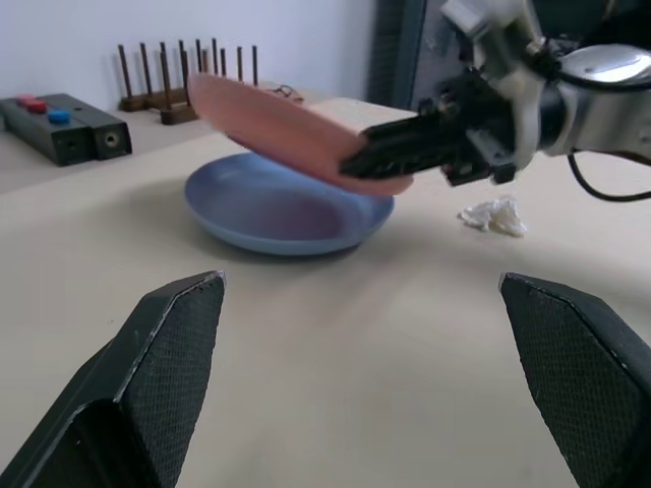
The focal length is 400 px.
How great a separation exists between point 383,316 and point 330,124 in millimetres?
137

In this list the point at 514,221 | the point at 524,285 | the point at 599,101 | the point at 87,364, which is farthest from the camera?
the point at 514,221

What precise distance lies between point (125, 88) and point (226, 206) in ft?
1.436

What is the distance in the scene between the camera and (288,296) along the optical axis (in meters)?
0.278

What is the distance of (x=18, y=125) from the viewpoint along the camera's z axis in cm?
51.0

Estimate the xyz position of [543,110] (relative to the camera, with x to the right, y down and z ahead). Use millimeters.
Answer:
(146, -93, 270)

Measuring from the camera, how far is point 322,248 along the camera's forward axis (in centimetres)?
30.5

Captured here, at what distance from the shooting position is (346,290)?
28.8 cm

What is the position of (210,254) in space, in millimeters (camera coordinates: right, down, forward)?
(-92, 6, 311)

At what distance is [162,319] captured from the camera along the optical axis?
0.068 metres

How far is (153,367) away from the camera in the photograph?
0.064 m

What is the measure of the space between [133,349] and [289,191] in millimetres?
356

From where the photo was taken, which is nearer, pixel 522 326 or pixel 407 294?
pixel 522 326

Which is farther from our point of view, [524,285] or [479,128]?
[479,128]

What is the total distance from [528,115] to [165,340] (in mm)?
264

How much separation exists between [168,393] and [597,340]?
7.3cm

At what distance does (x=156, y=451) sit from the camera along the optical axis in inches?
2.51

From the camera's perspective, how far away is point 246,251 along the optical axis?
317mm

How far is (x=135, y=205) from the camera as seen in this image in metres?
0.375

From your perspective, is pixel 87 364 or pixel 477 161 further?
pixel 477 161

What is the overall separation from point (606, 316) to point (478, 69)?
23.0 cm

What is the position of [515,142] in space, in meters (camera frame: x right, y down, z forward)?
(0.125, -0.070, 0.267)

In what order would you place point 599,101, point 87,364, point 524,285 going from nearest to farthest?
1. point 87,364
2. point 524,285
3. point 599,101
